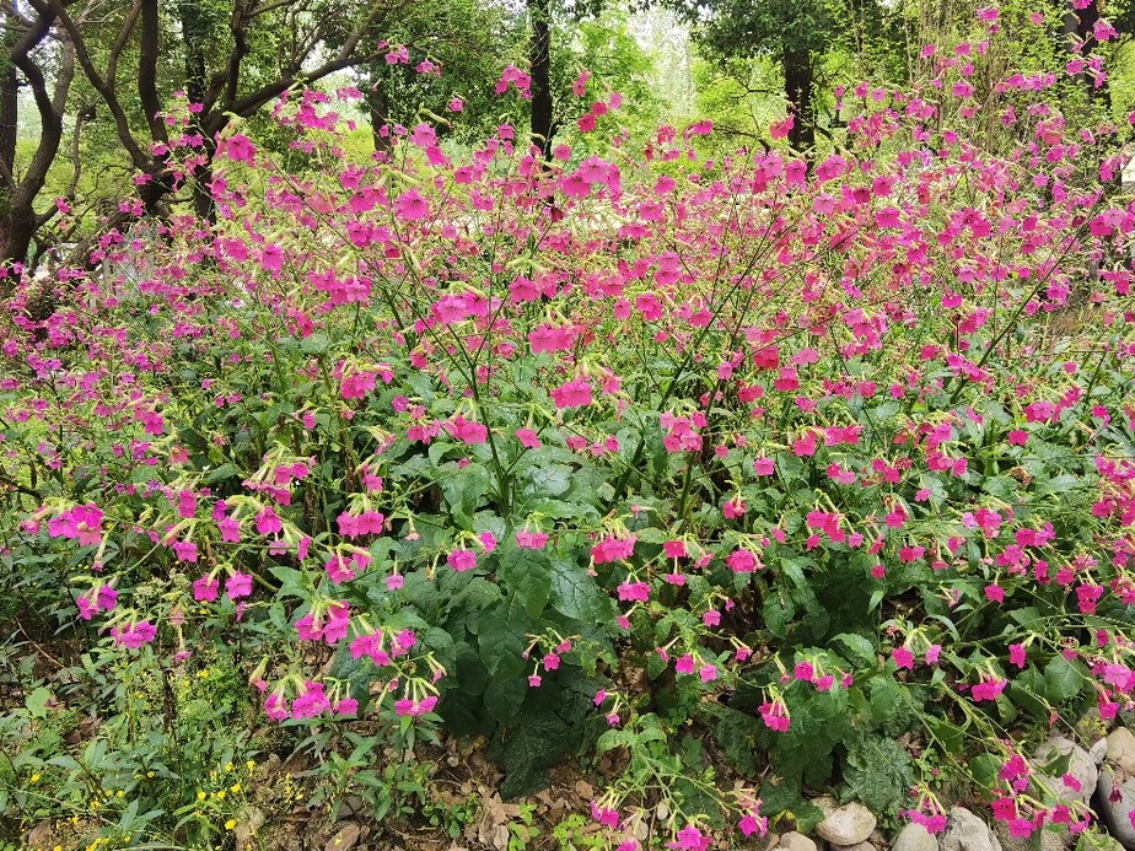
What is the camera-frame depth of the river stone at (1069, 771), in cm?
254.1
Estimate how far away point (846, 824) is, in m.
2.354
